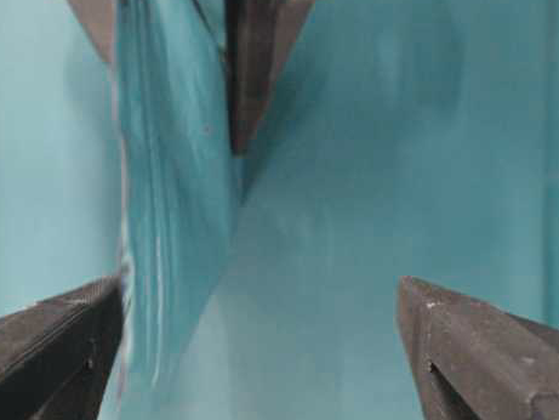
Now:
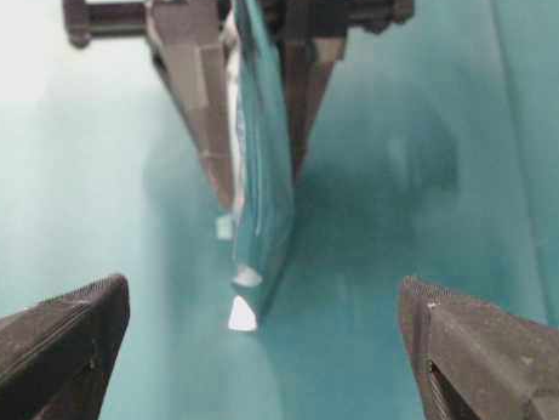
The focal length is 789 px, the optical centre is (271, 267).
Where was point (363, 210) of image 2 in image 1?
[341, 134]
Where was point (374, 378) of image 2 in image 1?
[337, 334]
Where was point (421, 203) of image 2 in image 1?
[411, 126]
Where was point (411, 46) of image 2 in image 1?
out of view
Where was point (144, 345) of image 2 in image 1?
hidden
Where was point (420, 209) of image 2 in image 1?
[409, 134]
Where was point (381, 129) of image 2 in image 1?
[373, 23]
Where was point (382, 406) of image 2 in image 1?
[344, 364]
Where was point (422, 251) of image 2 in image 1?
[406, 188]
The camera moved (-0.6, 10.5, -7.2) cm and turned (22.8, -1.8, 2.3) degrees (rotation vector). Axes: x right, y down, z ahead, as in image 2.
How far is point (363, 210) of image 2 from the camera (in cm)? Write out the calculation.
Same point in image 1: (341, 134)
Lens distortion: small
Without the rotation = (341, 134) rotated by (-22.8, 1.8, -2.3) degrees = (368, 449)
Shift in y = 449 − 210 = 239 px
Pixels from centre = 449 − 267 = 182 px
Depth = (focal length × move down − pixels from centre × move ahead) ÷ shift = (789 × 10.5 − 182 × (-7.2)) ÷ 239 = (8284.5 − (-1310.4)) ÷ 239 = 9594.9 ÷ 239 = 40.1 cm
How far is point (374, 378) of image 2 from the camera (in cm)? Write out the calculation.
Same point in image 1: (337, 334)
Lens distortion: small
Without the rotation = (337, 334) rotated by (-22.8, 1.8, -2.3) degrees = (382, 677)
Shift in y = 677 − 378 = 299 px
Pixels from centre = 677 − 267 = 410 px
Depth = (focal length × move down − pixels from centre × move ahead) ÷ shift = (789 × 10.5 − 410 × (-7.2)) ÷ 299 = (8284.5 − (-2952)) ÷ 299 = 11236.5 ÷ 299 = 37.6 cm
